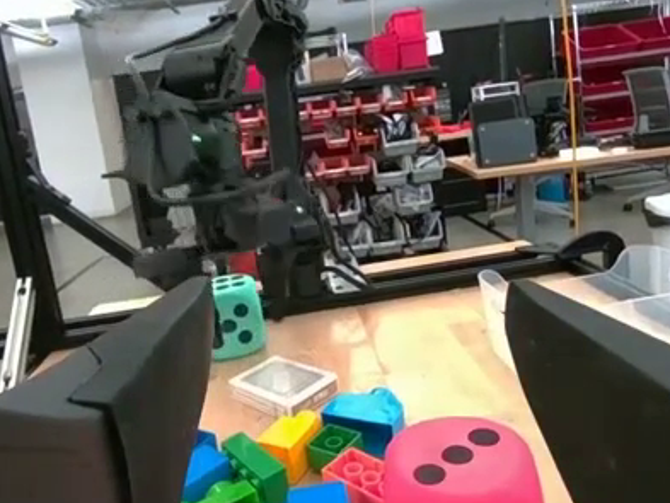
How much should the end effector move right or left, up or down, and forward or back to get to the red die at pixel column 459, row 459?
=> right by 66 mm, down by 168 mm, forward by 127 mm
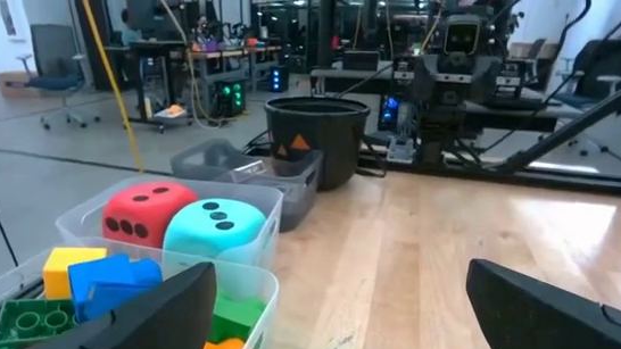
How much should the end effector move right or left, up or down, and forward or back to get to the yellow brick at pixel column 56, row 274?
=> left by 193 mm, down by 82 mm, forward by 138 mm
